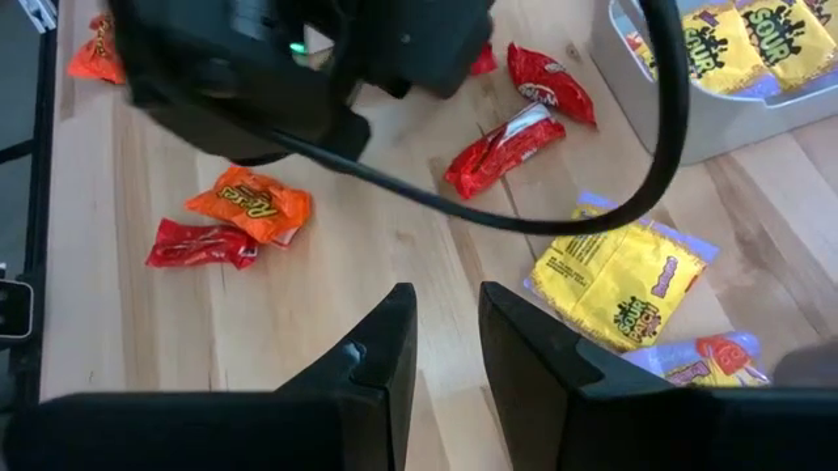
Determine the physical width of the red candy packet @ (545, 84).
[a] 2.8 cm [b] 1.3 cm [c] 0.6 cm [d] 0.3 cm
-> a
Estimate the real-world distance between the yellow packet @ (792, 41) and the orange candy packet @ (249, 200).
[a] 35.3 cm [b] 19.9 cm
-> a
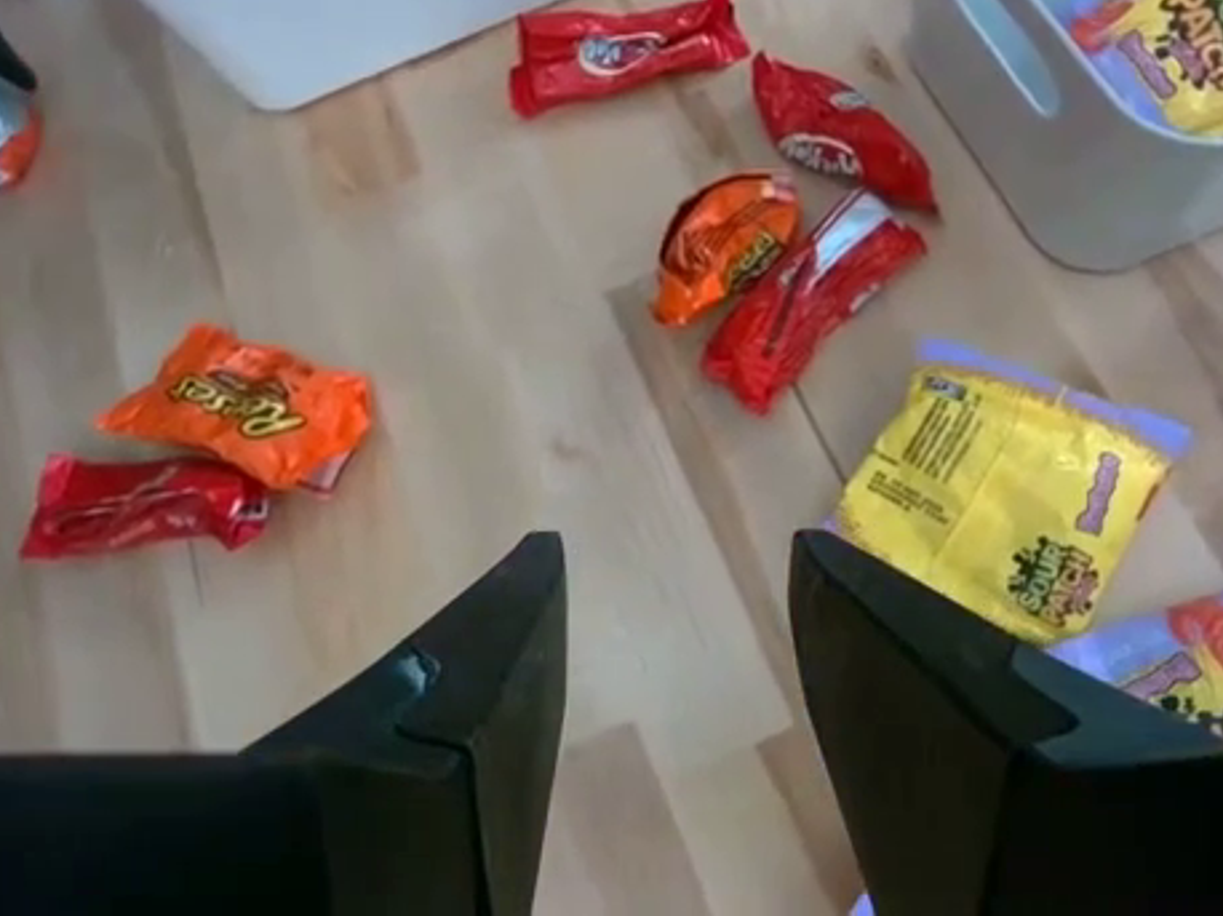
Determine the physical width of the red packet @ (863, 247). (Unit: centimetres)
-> 2.8 cm.
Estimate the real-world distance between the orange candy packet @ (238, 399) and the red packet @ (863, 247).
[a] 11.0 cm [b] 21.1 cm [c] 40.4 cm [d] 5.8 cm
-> b
